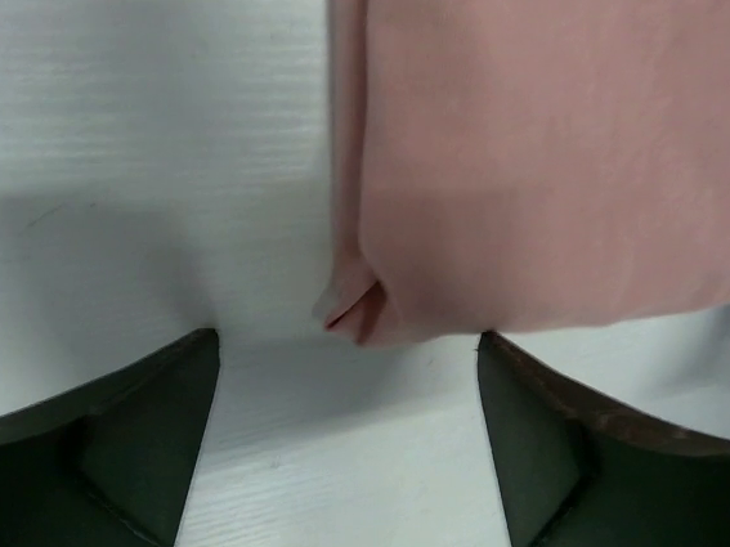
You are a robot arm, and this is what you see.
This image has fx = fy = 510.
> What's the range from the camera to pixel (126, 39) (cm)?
10.6 cm
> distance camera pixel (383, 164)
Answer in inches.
5.2 in
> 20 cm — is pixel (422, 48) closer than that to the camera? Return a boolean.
true
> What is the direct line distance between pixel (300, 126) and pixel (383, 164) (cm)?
2.3 cm
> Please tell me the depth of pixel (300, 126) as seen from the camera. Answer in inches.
5.0 in
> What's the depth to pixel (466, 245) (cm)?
14.7 cm
